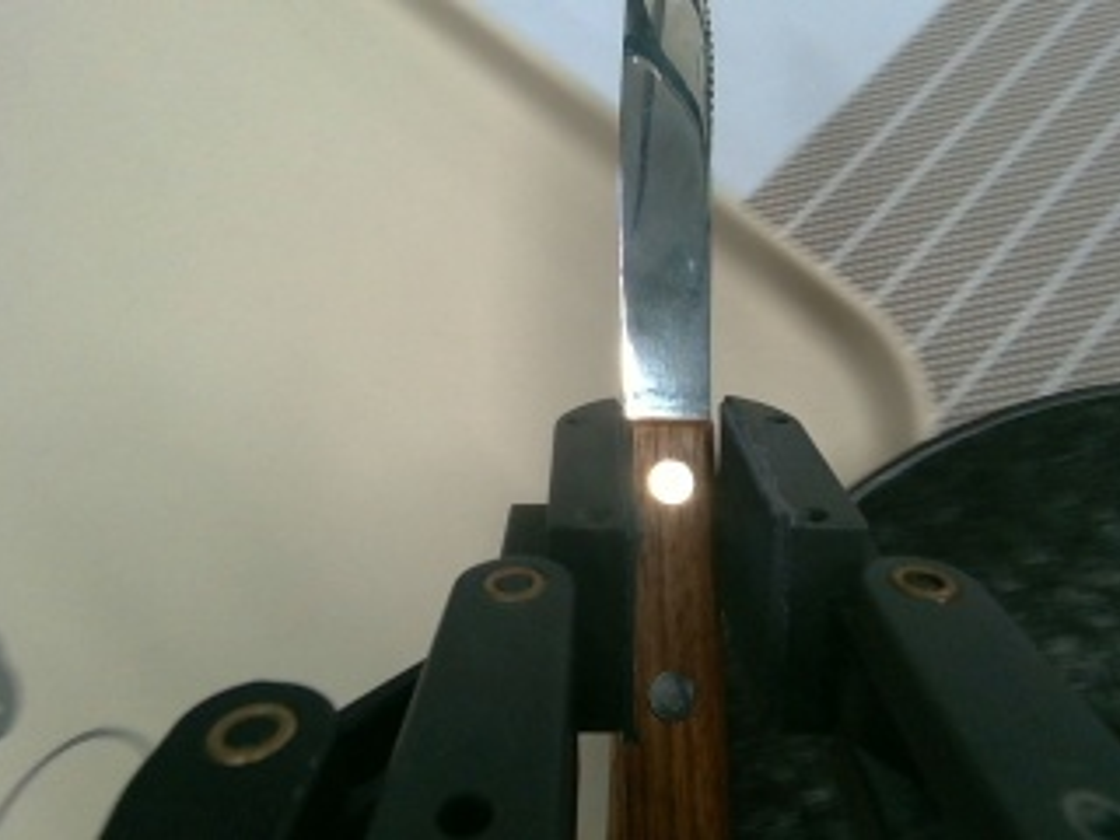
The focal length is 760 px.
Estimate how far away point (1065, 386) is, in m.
0.16
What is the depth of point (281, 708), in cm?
6.0
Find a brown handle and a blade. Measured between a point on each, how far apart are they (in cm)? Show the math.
Brown handle: pixel (670, 761), depth ≈ 8.2 cm
Blade: pixel (666, 40), depth ≈ 11.0 cm
Offset in the image plane ≈ 9.2 cm
Depth offset = 11.0 − 8.2 = 2.8 cm
Distance = √(offset in the image plane² + depth offset²) = √(9.2² + 2.8²) = 9.6 cm
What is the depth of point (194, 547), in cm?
16.2
